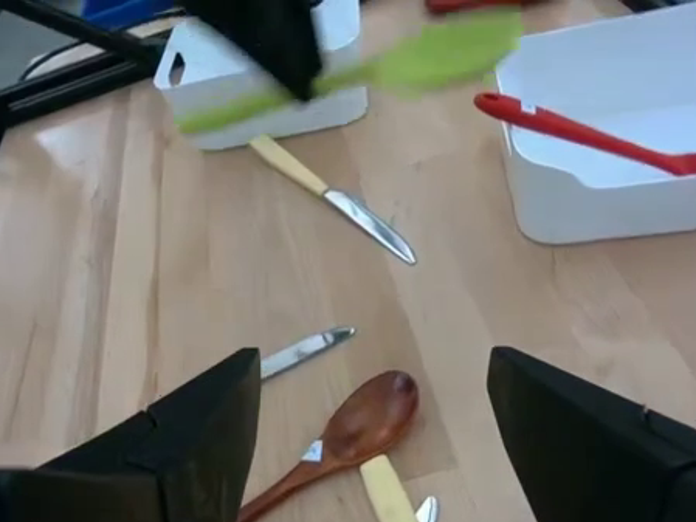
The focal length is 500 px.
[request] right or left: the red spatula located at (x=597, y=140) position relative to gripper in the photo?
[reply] right
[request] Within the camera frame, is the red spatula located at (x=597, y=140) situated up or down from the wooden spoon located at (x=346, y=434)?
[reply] up
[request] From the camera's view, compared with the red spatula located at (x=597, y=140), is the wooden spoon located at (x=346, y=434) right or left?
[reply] left
